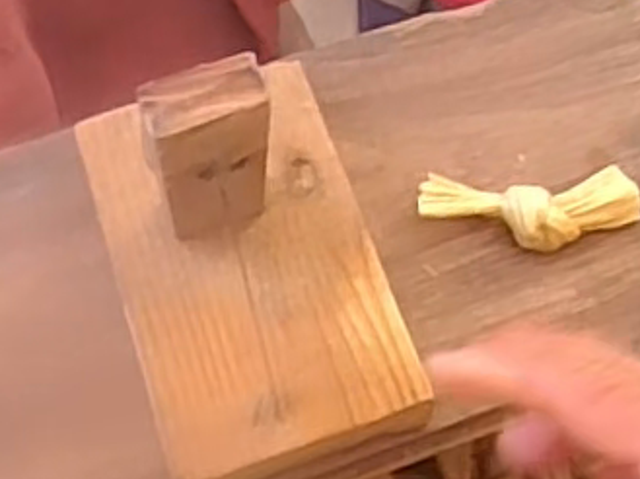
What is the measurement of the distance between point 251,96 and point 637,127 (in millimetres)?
197

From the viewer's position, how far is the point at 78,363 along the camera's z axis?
1.298 feet

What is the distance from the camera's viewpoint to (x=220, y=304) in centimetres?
38.3

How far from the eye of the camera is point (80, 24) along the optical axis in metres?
0.727

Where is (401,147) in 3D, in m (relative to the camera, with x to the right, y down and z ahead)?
(0.031, -0.035, 0.429)

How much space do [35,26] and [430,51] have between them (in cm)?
35.6

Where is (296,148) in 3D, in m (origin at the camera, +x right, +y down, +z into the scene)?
(-0.009, -0.033, 0.409)

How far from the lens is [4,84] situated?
2.154ft

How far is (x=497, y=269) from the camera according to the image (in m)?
0.412

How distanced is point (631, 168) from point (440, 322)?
97 mm

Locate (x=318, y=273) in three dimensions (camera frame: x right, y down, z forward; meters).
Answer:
(-0.001, 0.012, 0.388)

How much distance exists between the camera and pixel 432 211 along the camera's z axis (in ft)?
1.332

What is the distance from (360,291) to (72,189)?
11.7 cm

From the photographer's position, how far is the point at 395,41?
0.451m

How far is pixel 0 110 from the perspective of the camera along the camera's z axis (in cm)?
65.7

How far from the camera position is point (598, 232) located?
16.27 inches
